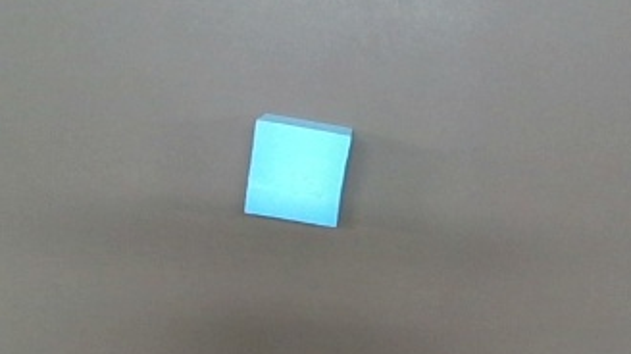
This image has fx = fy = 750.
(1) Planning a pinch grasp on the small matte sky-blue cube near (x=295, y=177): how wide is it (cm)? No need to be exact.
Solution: approx. 6 centimetres
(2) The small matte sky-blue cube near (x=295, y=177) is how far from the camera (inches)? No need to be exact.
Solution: approx. 19 inches
